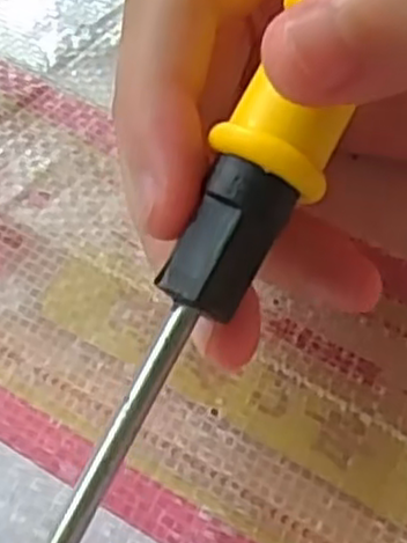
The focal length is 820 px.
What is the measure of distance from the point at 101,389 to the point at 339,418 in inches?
1.66

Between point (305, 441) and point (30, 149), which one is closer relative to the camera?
point (305, 441)

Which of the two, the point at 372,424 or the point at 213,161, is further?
the point at 372,424

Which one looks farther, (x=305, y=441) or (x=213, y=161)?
(x=305, y=441)

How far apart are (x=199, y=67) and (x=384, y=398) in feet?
0.24

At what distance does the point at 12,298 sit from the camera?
0.15 m

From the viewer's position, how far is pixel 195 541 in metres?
0.14

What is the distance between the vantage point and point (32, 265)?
158mm

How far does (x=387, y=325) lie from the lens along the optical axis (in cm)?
16.6

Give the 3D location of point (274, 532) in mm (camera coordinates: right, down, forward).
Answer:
(11, 41, 140)

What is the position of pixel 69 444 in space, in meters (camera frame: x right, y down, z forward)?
(-0.023, 0.029, 0.143)

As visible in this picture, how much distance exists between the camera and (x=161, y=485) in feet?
0.46

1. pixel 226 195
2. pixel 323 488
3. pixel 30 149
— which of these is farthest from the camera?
pixel 30 149

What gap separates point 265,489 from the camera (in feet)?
0.47

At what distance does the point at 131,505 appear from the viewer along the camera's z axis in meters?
0.14

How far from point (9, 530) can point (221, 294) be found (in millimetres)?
54

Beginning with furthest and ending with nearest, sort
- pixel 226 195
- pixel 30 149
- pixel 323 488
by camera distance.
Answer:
pixel 30 149 > pixel 323 488 > pixel 226 195

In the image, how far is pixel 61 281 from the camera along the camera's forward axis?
15.7cm

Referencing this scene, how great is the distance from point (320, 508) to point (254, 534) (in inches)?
0.47

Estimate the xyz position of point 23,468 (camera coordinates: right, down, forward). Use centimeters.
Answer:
(-3.0, 3.2, 14.0)

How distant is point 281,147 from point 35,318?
65 millimetres

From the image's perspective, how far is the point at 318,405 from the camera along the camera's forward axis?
0.498 ft

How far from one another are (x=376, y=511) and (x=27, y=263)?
2.98 inches
